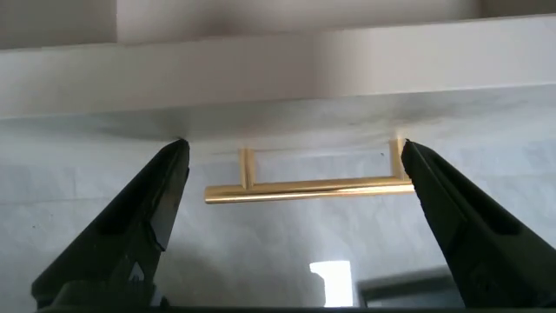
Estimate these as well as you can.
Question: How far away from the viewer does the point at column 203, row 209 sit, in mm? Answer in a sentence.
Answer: The camera depth at the point at column 203, row 209 is 623 mm.

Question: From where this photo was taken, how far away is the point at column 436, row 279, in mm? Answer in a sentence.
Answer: The camera is separated from the point at column 436, row 279 by 590 mm.

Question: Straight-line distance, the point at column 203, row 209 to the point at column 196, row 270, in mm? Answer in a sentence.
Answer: The point at column 196, row 270 lies at a distance from the point at column 203, row 209 of about 131 mm.

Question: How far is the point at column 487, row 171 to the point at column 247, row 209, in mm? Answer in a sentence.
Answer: The actual distance between the point at column 487, row 171 and the point at column 247, row 209 is close to 534 mm.

